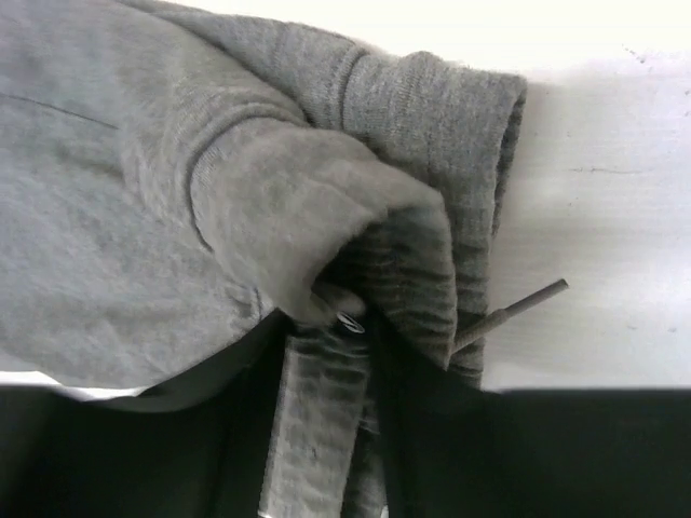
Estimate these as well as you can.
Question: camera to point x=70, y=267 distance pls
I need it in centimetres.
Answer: 22.3 centimetres from the camera.

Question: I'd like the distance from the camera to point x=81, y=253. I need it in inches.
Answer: I'd say 8.3 inches.

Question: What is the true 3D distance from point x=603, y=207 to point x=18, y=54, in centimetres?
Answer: Around 22.8 centimetres, point to point.

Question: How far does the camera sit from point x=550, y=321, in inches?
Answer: 6.2 inches.

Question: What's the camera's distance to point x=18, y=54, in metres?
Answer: It's roughly 0.171 metres from the lens.

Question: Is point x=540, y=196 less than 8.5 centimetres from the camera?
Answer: No

